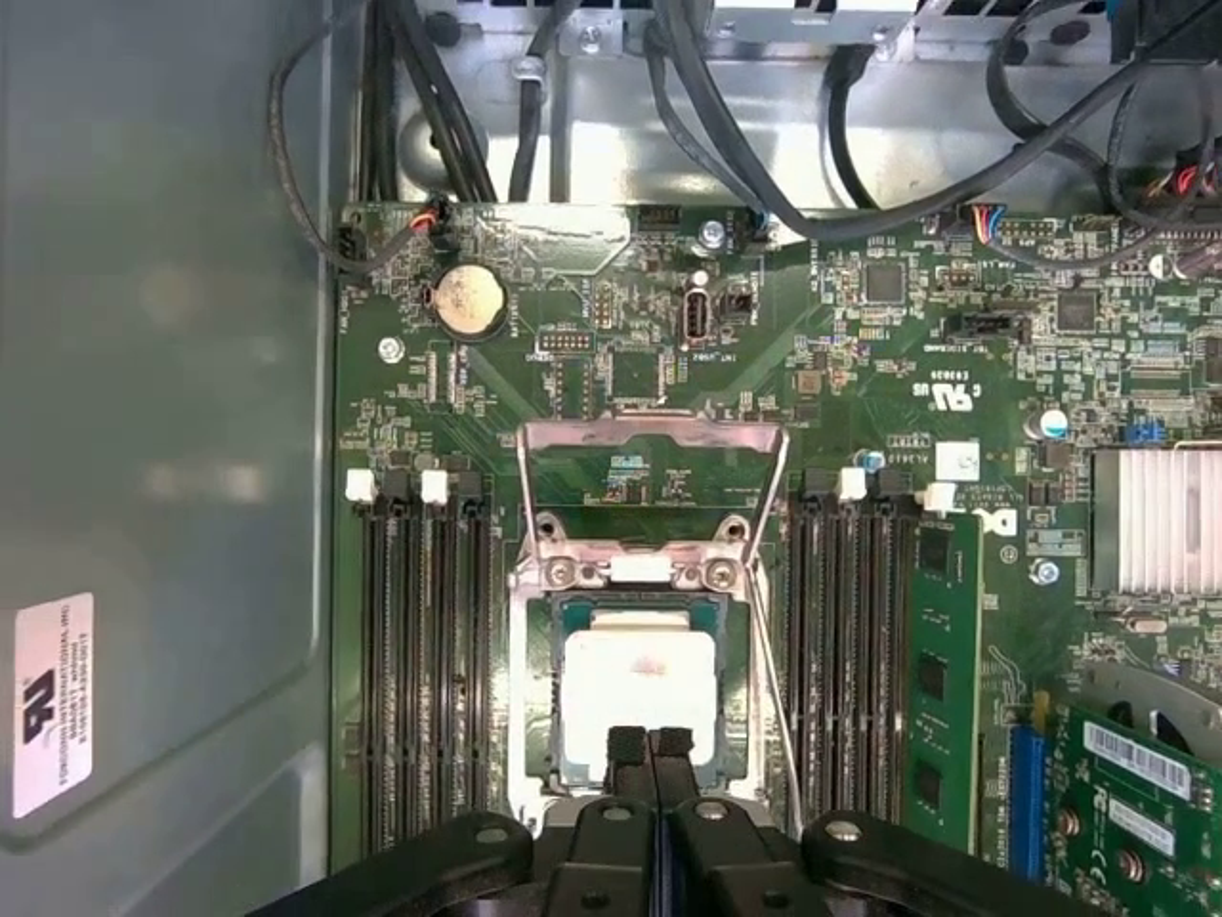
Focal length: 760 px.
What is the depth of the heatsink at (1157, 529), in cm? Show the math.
Physical span ≈ 4.1 cm
Edge pixels: (1157, 449), (1157, 593)
Apparent span = 593 - 449 = 144 px
Distance from the camera = focal length × physical span / apparent span = 760 × 4.1 / 144 = 21.6 cm
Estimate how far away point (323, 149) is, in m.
0.215
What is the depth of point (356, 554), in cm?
22.2
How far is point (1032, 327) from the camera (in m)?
0.225
